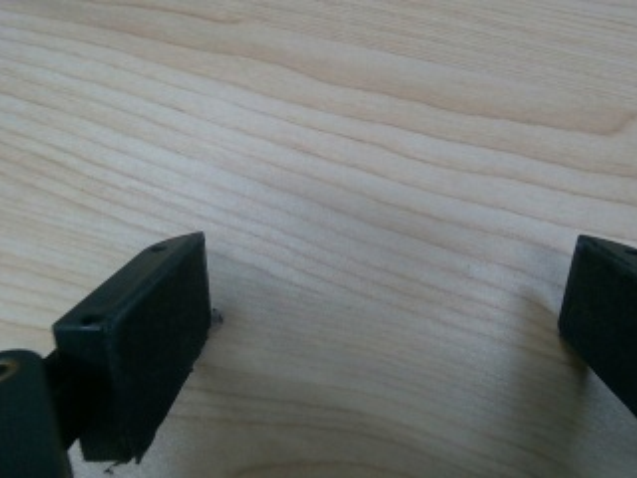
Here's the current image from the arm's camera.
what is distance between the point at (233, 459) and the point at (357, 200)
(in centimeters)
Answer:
The point at (357, 200) lies at a distance from the point at (233, 459) of about 6.8cm.
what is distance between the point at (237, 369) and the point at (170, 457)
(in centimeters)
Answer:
The point at (170, 457) lies at a distance from the point at (237, 369) of about 2.2cm.
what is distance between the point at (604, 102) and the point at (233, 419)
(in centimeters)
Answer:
The point at (233, 419) lies at a distance from the point at (604, 102) of about 13.7cm.
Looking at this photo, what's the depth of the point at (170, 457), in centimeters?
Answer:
The camera is separated from the point at (170, 457) by 9.1cm.
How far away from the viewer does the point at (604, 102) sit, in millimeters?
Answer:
In this image, the depth of the point at (604, 102) is roughly 127mm.
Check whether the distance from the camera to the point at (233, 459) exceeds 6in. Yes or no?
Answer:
no
